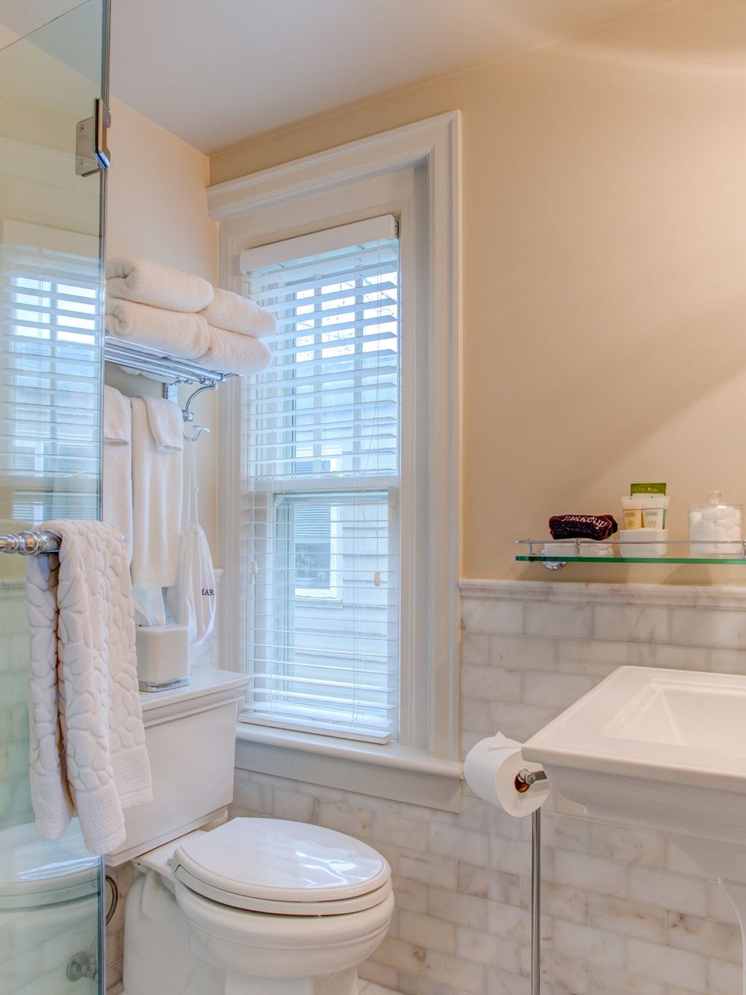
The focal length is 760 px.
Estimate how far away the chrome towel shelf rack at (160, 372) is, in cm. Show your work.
Opposite edges: (105, 335), (226, 379)
Physical size ≈ 35.3 cm
Apparent size = √((226 - 105)² + (379 - 335)²) = 129 px
Distance from the camera = focal length · physical size / apparent size = 760 · 35.3 / 129 = 208.0 cm
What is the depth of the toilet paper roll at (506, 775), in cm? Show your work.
Opposite edges: (468, 752), (547, 797)
Physical size ≈ 17.3 cm
Apparent size = √((547 - 468)² + (797 - 752)²) = 91 px
Distance from the camera = focal length · physical size / apparent size = 760 · 17.3 / 91 = 144.5 cm
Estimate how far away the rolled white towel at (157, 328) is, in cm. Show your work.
Opposite edges: (105, 319), (209, 340)
Physical size ≈ 26.9 cm
Apparent size = √((209 - 105)² + (340 - 319)²) = 106 px
Distance from the camera = focal length · physical size / apparent size = 760 · 26.9 / 106 = 192.9 cm
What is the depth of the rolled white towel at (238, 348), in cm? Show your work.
Opposite edges: (208, 346), (270, 363)
Physical size ≈ 18.3 cm
Apparent size = √((270 - 208)² + (363 - 346)²) = 64 px
Distance from the camera = focal length · physical size / apparent size = 760 · 18.3 / 64 = 217.3 cm
